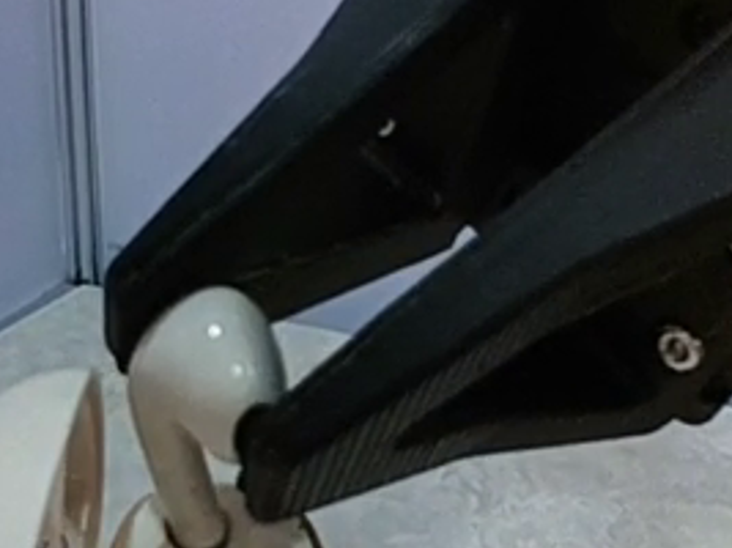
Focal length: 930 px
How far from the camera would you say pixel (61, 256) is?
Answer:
99.3 cm
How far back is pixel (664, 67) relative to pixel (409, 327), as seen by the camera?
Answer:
3.0 cm
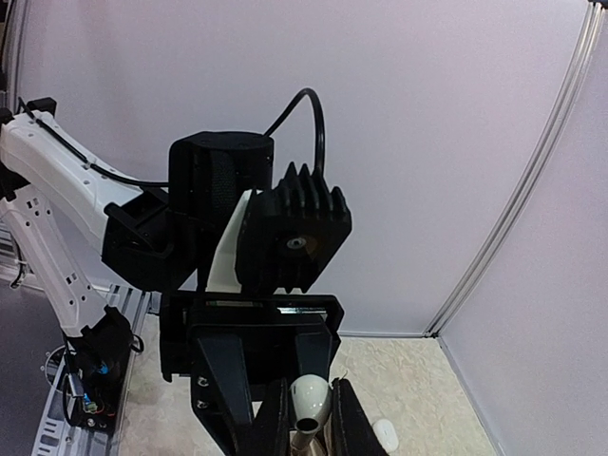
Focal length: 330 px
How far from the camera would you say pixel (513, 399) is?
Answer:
53.1 cm
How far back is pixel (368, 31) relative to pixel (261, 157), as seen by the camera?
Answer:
22.0 cm
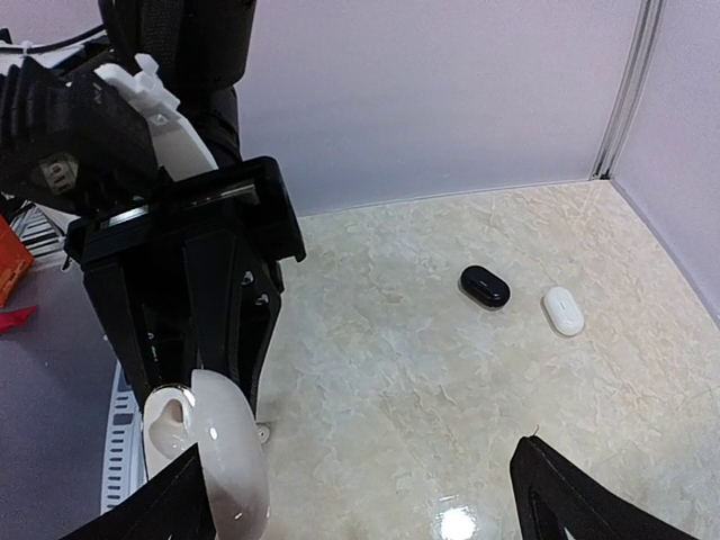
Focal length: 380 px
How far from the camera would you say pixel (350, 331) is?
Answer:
44.0 cm
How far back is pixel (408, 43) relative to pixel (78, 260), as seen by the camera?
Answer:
31.7 cm
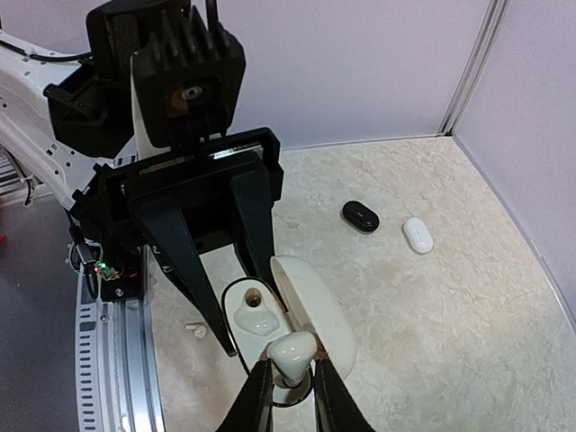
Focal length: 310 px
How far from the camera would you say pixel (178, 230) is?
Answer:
12.9 cm
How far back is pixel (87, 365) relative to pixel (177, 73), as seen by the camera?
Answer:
24.9 cm
